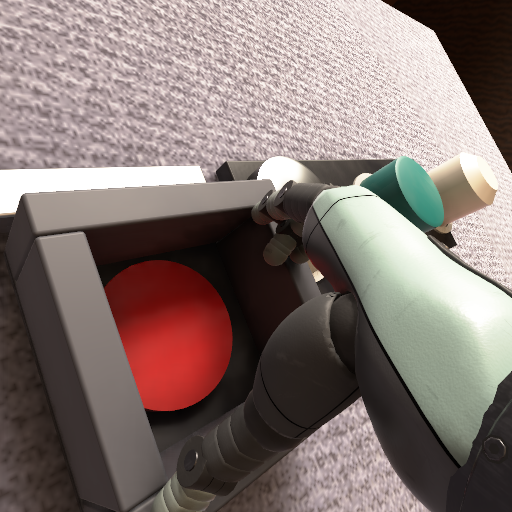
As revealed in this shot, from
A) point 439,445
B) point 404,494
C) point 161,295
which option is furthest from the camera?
point 404,494

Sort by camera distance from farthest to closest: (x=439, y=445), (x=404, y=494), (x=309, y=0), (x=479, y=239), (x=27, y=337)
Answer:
(x=479, y=239) → (x=309, y=0) → (x=404, y=494) → (x=27, y=337) → (x=439, y=445)

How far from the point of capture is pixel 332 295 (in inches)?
4.12

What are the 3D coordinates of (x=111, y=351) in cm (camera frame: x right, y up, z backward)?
(-5.8, -3.8, -15.2)

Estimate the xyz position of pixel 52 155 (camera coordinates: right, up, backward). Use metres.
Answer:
(-0.130, 0.064, -0.240)

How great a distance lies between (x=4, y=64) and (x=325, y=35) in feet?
1.548

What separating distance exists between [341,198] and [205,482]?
0.106 m

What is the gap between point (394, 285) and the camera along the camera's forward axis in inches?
3.44

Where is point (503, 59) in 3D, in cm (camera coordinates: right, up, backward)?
(134.8, 107.0, -205.4)

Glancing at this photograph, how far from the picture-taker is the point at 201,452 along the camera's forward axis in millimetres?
131

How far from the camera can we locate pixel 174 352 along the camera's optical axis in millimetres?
223

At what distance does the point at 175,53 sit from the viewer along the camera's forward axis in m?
0.348

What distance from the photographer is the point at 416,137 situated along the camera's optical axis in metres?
0.642

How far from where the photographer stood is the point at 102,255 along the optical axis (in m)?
0.207

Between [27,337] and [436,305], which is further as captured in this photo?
[27,337]

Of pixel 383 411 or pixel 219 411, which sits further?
pixel 219 411

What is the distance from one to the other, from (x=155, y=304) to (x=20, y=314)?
69mm

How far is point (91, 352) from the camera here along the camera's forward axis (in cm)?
14.7

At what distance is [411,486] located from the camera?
0.076 m

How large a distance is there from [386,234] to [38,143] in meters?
0.228

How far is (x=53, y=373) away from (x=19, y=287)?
49 mm

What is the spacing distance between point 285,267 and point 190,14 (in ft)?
1.006
